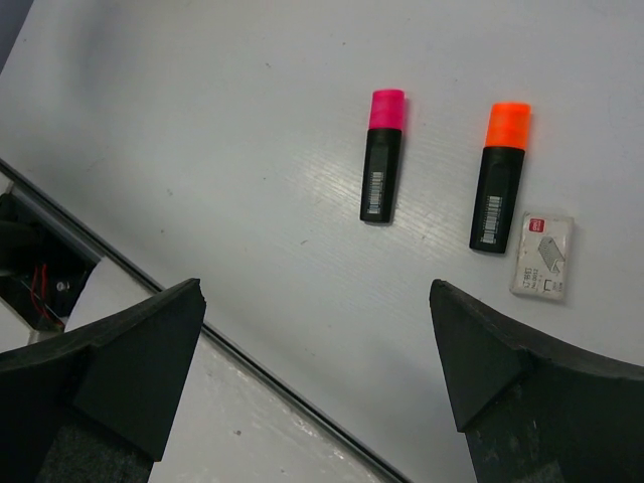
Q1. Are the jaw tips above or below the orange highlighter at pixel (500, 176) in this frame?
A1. The jaw tips appear below the orange highlighter at pixel (500, 176) in the frame.

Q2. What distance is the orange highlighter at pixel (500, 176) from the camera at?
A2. 26.9 cm from the camera.

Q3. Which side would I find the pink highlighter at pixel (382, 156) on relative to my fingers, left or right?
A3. Right, judging by the image.

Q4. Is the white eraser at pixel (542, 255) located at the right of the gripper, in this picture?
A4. yes

